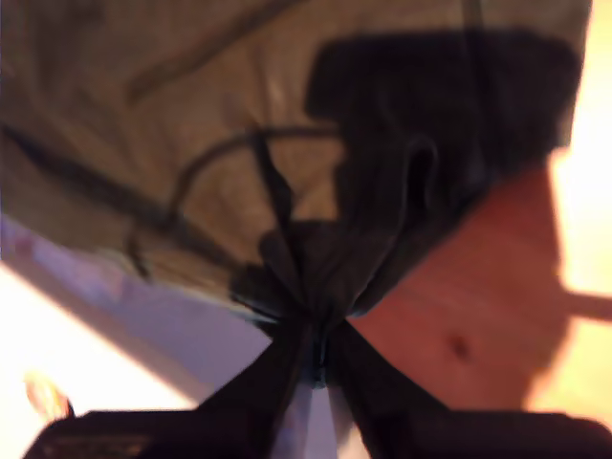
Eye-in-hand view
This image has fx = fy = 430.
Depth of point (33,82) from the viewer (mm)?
Around 241 mm
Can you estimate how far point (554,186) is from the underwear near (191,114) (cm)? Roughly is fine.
Around 15 cm
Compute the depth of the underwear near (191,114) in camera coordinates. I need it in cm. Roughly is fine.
Around 20 cm
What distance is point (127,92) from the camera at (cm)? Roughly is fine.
Around 22 cm
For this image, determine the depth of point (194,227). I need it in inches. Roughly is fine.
Around 8 in
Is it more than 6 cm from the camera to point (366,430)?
Yes
